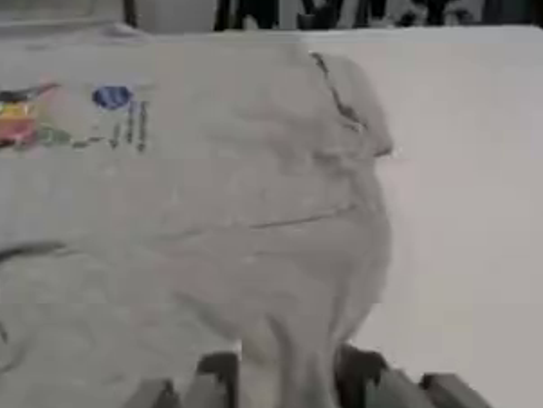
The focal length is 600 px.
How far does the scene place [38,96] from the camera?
511 millimetres

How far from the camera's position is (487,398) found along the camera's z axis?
218 mm

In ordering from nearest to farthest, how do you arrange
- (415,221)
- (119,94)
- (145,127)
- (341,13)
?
(415,221) < (145,127) < (119,94) < (341,13)

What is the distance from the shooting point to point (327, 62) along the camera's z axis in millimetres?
554

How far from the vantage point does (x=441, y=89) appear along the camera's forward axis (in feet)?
1.728

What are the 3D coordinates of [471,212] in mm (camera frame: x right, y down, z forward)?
(115, 5, 342)

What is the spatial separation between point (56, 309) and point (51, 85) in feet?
1.068

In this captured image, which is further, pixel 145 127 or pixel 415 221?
pixel 145 127

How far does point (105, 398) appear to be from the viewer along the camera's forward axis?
21.7 cm

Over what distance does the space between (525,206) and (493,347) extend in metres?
0.132

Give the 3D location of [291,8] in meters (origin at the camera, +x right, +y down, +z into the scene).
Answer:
(0.048, -0.464, 1.454)

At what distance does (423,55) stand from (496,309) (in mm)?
411

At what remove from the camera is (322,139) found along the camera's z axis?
41.8 cm

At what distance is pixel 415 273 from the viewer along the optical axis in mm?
290

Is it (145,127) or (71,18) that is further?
(71,18)

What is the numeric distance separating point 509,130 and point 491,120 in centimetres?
2.3

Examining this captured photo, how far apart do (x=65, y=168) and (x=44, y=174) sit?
1.4cm

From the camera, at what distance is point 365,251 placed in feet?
0.992

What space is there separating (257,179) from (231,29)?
0.840 meters

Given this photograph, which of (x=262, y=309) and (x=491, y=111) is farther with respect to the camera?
(x=491, y=111)

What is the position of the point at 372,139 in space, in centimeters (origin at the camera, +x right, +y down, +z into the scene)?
(7.1, -4.4, 42.3)

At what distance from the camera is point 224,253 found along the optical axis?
300 mm

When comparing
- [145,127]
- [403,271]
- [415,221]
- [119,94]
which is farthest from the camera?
[119,94]
